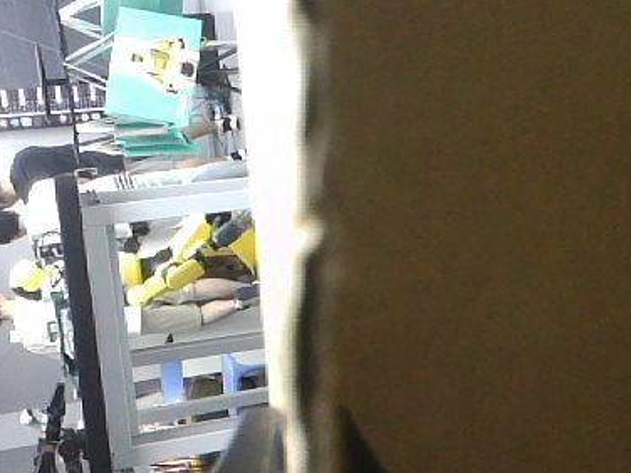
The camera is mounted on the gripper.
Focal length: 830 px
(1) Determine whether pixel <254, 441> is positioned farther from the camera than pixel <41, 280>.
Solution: No
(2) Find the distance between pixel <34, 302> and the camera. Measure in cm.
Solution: 346 centimeters
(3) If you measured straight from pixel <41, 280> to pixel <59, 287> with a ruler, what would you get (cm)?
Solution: 141 centimeters
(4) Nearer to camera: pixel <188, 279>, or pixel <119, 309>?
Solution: Pixel <119, 309>
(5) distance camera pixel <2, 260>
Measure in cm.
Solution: 564 centimeters
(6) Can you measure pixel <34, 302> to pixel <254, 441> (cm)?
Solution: 356 centimeters
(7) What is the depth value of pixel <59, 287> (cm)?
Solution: 206 centimeters
